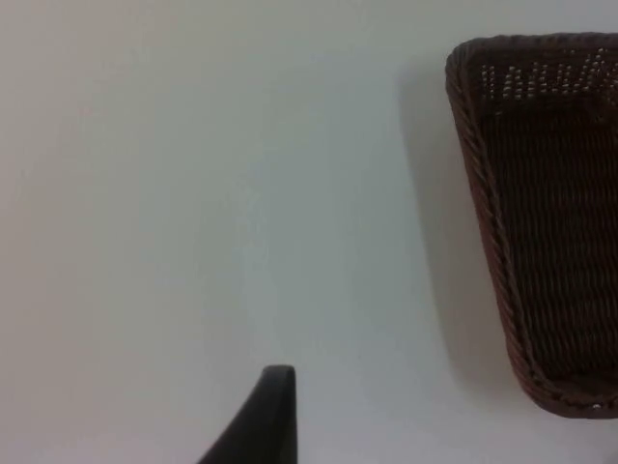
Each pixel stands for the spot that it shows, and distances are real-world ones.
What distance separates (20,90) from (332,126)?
10.43 inches

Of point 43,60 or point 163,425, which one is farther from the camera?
point 43,60

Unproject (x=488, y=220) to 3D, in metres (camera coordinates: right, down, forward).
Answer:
(0.122, -0.015, 0.415)

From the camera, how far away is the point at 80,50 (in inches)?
20.77

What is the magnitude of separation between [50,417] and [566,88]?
1.566 ft

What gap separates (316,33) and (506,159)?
0.211 meters

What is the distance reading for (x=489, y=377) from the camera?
43.2 cm

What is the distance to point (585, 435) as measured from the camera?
422mm

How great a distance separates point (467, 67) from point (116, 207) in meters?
0.299

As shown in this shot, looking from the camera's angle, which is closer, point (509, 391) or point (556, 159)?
point (509, 391)

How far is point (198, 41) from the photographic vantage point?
0.544 meters

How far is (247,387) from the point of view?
41.4 cm

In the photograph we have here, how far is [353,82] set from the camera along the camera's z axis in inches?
21.17

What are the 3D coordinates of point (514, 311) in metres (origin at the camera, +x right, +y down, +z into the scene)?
(0.134, 0.046, 0.396)

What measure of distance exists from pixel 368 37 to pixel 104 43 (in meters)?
0.240

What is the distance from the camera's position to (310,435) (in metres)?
0.404

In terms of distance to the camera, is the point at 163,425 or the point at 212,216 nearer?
the point at 163,425

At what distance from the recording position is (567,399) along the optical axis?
370 millimetres

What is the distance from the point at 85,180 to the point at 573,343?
0.393 m

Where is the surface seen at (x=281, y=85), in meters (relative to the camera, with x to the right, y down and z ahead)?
(-0.028, -0.140, 0.529)

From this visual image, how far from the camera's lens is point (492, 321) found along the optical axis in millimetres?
451
